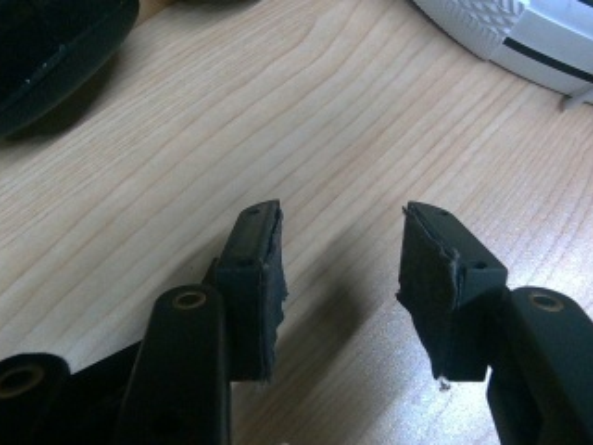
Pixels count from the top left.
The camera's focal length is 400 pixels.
How far does pixel <534, 225> lie from the point of view of this shot? Answer in cm. Round it. Tell me briefly.
Answer: From where the picture was taken, pixel <534, 225> is about 13cm away.
I'm trying to figure out if pixel <243, 314> or pixel <280, 141> is closer to the camera. Which? Tell me briefly.
Answer: Between pixel <243, 314> and pixel <280, 141>, the lens is nearest to pixel <243, 314>.
Give me the direct distance from pixel <341, 171> to pixel <43, 284>. Answer in cm. Round it. Tell me briefly.
Answer: The segment joining pixel <341, 171> and pixel <43, 284> has a length of 10cm.
the camera and pixel <112, 182> more than 6cm apart? Write 1 for yes and 0 for no.
Answer: 1
Estimate the camera's range to pixel <43, 284>. Answer in cm. Round it. Tell me briefly.
Answer: The distance from the camera to pixel <43, 284> is 12cm.
From where this photo was taken, how far away is pixel <341, 171>? Answer in cm. Round it. Tell me briefly.
Answer: The distance between the lens and pixel <341, 171> is 14cm.
Depth estimate for pixel <332, 190>, please. Answer in cm. Round it. Tell me briefly.
Answer: Pixel <332, 190> is at a depth of 13cm.
